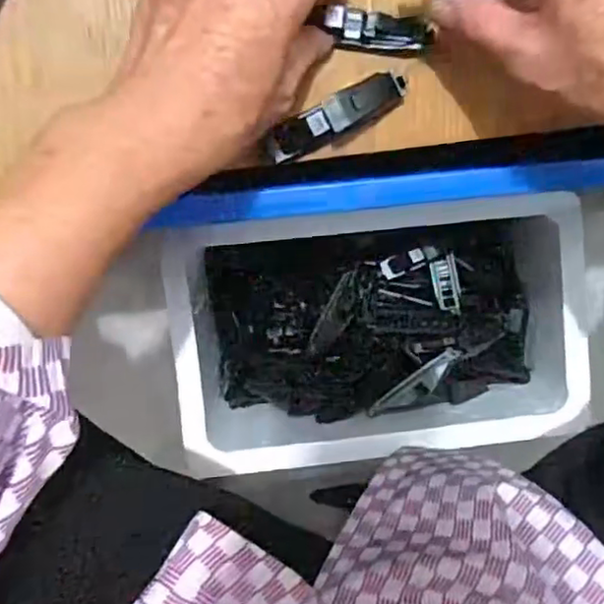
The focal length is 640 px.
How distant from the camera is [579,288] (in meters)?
0.47

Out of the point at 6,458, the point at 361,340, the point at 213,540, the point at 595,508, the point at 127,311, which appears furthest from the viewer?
the point at 127,311

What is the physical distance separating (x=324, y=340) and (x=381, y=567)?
21.7cm

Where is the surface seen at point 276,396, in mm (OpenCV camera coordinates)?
(-20, 78, 535)

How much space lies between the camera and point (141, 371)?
2.310 ft

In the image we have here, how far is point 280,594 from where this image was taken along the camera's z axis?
0.32 meters

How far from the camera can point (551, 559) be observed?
344 mm

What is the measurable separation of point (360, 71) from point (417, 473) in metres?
0.24

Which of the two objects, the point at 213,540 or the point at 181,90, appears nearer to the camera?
the point at 181,90

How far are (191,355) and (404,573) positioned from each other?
0.22m

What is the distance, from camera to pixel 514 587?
0.32 metres

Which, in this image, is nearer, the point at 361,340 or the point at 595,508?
the point at 595,508

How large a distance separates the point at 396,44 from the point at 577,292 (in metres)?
0.25

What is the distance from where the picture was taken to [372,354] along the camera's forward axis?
516 millimetres

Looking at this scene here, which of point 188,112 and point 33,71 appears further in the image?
point 33,71

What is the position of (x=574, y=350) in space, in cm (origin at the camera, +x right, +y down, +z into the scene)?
(20.3, 3.6, 46.9)

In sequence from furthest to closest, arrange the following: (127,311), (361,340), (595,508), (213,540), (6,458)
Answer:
1. (127,311)
2. (361,340)
3. (595,508)
4. (213,540)
5. (6,458)

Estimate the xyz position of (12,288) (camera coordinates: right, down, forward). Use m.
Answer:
(-0.095, -0.005, 0.217)

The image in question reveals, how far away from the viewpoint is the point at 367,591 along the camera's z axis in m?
0.32

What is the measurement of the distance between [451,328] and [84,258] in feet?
1.12

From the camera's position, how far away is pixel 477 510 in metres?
0.35

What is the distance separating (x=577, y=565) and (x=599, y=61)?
253mm

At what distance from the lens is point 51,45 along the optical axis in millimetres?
327
